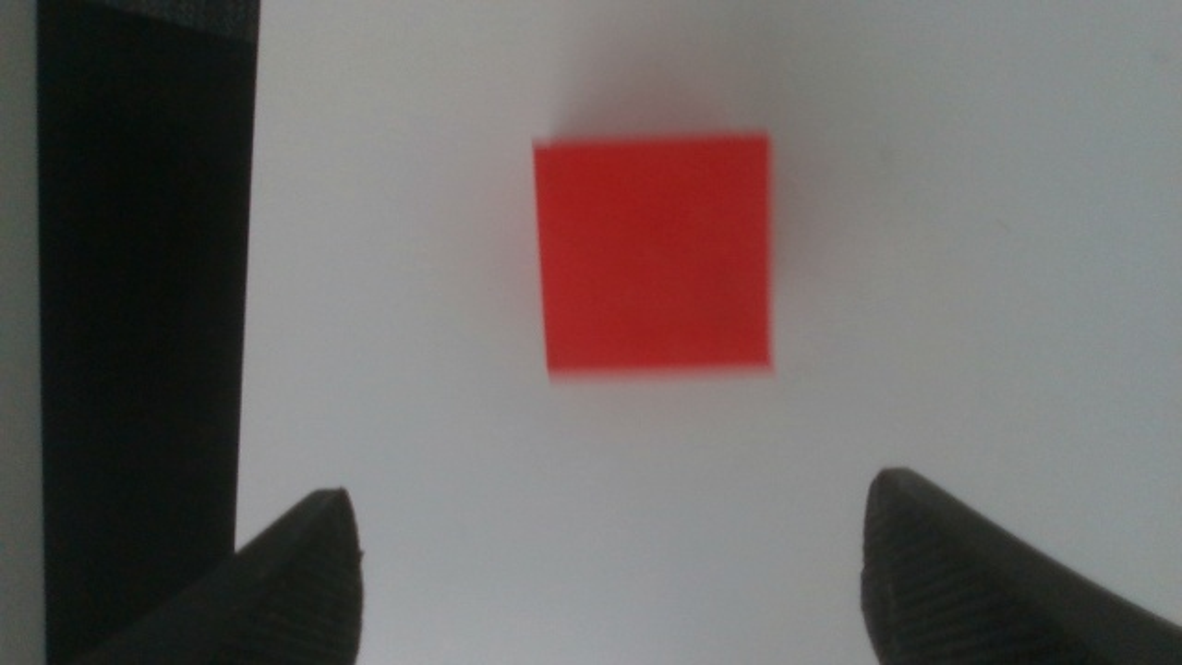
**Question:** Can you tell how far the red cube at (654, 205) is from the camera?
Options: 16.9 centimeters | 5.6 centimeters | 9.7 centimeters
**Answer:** 16.9 centimeters

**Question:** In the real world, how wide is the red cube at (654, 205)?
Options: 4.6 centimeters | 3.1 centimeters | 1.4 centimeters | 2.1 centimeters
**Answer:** 4.6 centimeters

